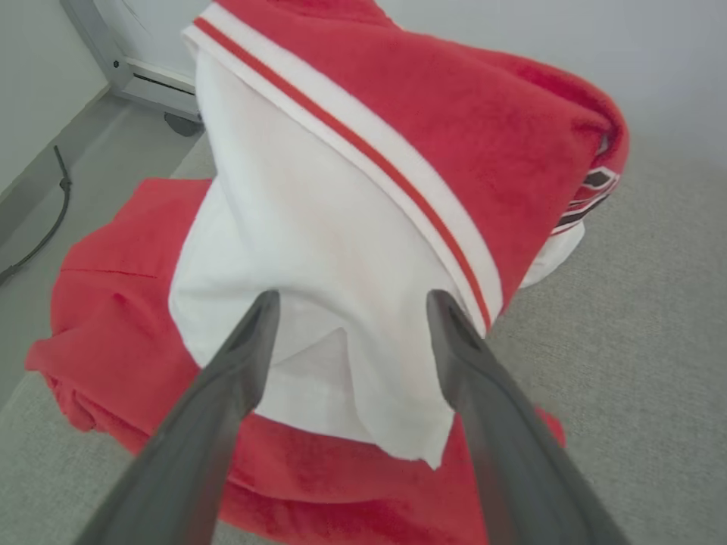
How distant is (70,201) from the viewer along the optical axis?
0.657 m

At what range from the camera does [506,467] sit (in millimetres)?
63

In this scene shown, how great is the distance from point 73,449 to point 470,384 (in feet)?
0.650

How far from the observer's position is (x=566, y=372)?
0.607 ft

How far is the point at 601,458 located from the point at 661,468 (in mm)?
28

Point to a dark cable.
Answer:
(51,235)

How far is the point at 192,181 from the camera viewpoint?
17.2cm

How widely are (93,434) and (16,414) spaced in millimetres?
47

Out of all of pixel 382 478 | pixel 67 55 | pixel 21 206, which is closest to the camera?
pixel 382 478

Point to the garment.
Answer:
(472, 135)

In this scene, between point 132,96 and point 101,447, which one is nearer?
point 101,447

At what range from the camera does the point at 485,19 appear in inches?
15.27

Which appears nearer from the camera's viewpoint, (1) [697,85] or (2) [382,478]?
(2) [382,478]

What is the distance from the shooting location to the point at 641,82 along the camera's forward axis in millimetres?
381

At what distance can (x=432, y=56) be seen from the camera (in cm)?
11.0

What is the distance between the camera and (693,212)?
9.24 inches

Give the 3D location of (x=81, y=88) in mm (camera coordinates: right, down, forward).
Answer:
(-479, -312, 583)

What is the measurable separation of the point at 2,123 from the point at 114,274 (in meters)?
0.583

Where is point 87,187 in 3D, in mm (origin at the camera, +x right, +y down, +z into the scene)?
(-528, -163, 670)
